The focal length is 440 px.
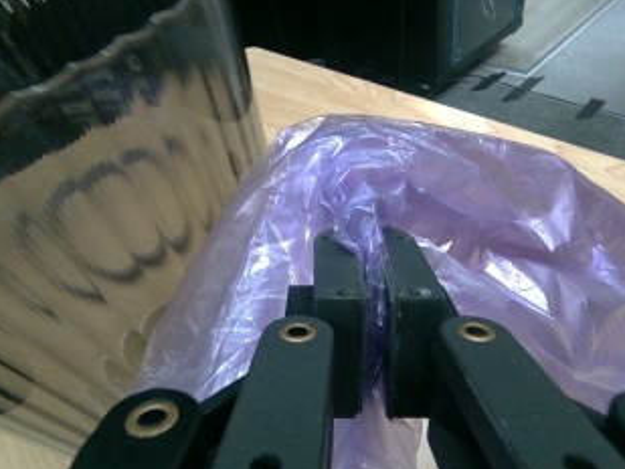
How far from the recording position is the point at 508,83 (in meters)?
1.690

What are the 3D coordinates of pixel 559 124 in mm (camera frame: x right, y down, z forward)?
(842, -376, 1469)

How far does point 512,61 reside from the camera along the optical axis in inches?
70.86

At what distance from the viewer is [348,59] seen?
168.6 cm

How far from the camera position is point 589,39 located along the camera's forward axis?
1818 millimetres

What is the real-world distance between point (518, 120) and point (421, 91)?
0.371 m

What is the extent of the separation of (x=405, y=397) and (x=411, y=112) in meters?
0.482

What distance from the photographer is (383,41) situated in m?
1.534

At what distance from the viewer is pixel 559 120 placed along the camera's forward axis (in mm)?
1481

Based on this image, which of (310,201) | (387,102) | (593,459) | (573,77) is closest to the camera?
(593,459)

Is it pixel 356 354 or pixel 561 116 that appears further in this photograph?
pixel 561 116

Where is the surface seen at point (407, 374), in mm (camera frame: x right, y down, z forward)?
(17, 24, 76)

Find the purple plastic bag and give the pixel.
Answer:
(462,207)

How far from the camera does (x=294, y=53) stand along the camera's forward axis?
1.684 metres

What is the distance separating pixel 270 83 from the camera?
0.633 metres

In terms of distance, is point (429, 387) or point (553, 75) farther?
point (553, 75)

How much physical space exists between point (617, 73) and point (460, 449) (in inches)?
79.30

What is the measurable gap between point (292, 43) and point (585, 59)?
1.165 metres
